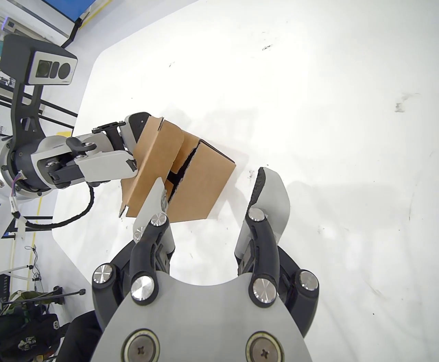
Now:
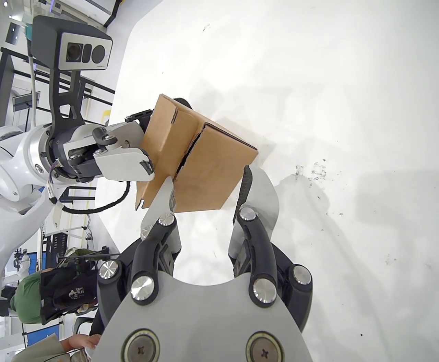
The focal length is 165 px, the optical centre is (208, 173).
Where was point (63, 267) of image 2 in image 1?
[8, 314]
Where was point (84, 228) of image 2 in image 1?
[30, 267]
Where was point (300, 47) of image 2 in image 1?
[248, 83]
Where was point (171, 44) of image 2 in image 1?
[141, 72]
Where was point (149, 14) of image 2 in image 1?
[116, 44]
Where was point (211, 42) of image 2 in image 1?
[178, 74]
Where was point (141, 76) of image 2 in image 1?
[109, 98]
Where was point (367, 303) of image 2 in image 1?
[315, 263]
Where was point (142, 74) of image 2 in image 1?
[110, 97]
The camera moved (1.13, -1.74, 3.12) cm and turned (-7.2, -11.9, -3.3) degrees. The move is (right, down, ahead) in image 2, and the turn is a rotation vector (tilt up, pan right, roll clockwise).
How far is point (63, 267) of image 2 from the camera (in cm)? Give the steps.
Match in image 1: (8, 314)
Lens distortion: too large to triangulate
Depth ≈ 132.1 cm
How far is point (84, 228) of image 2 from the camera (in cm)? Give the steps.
Match in image 1: (30, 267)
Lens distortion: too large to triangulate
Depth ≈ 229.4 cm
